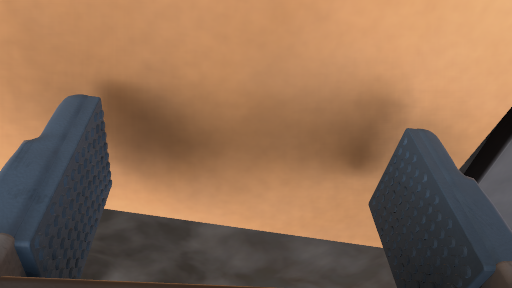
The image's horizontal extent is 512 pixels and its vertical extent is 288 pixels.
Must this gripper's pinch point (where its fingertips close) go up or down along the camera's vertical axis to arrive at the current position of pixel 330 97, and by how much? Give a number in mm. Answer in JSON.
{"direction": "up", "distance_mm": 21}

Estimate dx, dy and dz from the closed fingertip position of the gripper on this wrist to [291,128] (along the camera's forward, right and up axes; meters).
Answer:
(0.011, 0.014, 0.010)

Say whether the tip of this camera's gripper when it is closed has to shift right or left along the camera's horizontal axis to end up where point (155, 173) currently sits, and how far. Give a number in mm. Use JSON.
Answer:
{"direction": "left", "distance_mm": 39}

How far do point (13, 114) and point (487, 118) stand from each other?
16.9 centimetres

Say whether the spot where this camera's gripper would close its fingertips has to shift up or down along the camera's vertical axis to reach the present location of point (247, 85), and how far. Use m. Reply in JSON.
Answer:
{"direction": "up", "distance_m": 0.024}

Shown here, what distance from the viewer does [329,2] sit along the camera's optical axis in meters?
0.112

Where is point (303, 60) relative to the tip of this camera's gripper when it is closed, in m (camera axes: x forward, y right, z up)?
(-0.007, 0.016, 0.031)

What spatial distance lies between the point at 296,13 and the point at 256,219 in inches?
3.76

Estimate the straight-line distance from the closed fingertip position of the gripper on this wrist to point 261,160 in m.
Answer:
0.021

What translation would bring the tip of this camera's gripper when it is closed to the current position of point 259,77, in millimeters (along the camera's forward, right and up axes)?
(-4, 2, 26)

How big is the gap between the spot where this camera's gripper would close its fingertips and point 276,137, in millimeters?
17

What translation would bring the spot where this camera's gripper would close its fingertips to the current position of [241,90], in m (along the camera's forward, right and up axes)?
(-0.001, -0.004, 0.023)

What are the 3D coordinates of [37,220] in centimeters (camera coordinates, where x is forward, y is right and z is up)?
(7.8, -4.4, -1.5)

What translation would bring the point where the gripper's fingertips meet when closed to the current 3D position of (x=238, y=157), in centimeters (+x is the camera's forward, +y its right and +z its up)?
(1.9, -0.6, -0.1)

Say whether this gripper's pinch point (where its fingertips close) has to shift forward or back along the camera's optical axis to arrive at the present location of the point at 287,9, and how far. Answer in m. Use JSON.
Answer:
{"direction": "back", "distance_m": 0.018}

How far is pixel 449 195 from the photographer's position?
4.04 inches

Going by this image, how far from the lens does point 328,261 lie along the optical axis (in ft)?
1.062

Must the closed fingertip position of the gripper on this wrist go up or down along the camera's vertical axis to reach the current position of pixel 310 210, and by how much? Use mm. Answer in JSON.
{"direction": "down", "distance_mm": 25}

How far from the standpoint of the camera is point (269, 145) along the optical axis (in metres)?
0.147

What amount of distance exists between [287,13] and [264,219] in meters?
0.095
